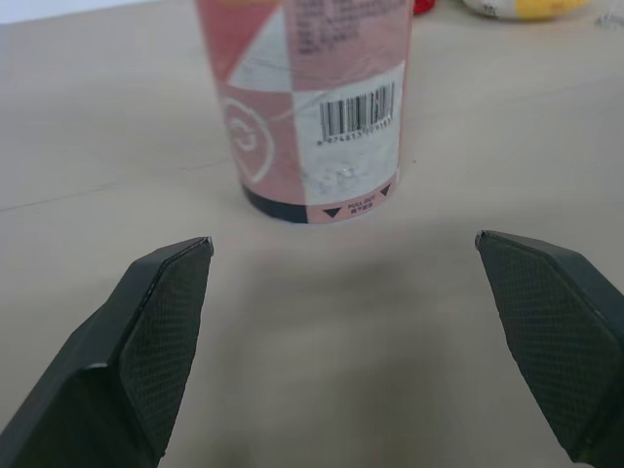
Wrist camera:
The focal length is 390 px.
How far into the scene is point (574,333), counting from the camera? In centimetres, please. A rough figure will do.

Roughly 6 cm.

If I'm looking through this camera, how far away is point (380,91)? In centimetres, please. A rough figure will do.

It's roughly 12 cm from the lens.

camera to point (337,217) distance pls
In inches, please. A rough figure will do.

Approximately 5 in.

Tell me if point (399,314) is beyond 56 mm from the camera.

yes

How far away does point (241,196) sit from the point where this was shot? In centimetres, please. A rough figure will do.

Roughly 15 cm from the viewpoint.

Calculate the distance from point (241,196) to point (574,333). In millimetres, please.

I get 118 mm.

